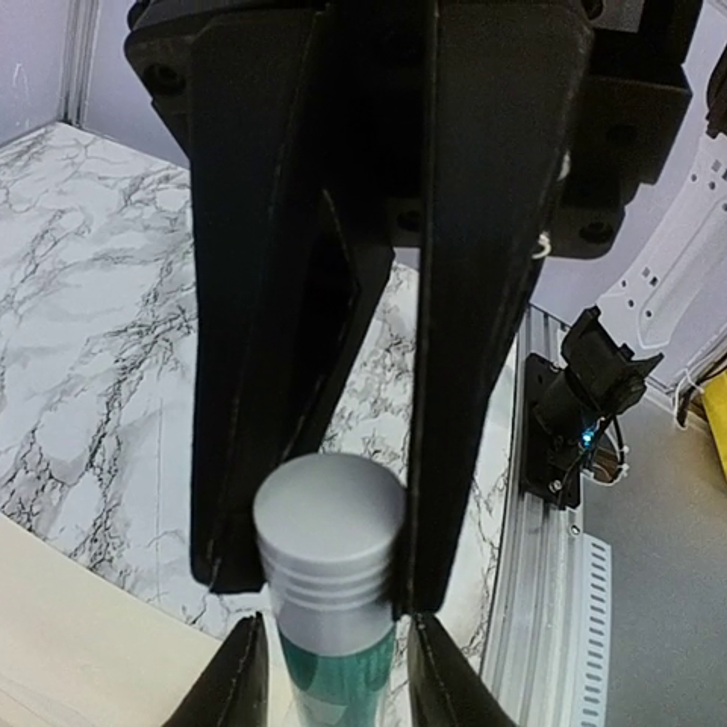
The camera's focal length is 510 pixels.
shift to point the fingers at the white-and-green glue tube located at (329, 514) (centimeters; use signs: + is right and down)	+0, -5
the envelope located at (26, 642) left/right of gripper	left
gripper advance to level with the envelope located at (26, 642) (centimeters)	8
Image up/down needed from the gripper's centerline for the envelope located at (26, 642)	down
